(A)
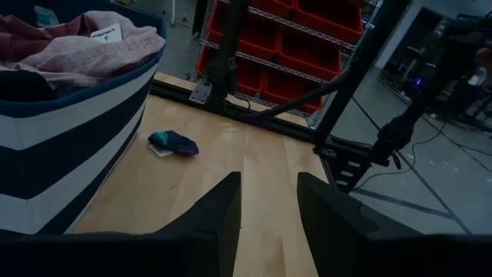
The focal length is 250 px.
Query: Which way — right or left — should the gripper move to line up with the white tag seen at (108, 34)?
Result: left
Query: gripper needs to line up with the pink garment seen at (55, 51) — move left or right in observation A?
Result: left
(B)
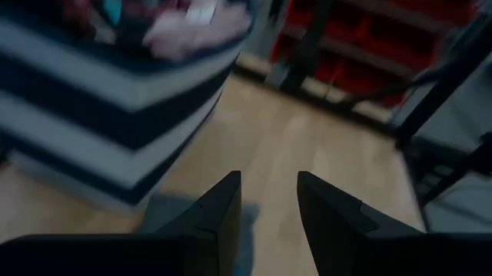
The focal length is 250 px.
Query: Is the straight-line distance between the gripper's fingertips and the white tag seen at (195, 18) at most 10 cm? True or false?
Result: False
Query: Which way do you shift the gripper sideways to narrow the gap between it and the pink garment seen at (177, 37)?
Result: left
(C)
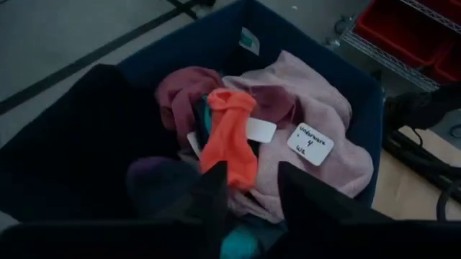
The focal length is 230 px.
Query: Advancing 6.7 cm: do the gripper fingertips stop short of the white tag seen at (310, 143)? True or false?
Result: True
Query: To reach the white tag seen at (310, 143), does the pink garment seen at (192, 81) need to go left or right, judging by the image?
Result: right
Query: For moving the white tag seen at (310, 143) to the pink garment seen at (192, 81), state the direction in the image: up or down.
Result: up
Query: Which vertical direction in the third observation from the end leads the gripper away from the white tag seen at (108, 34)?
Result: down
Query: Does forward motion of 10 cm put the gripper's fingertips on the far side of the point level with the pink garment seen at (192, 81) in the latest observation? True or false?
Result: False
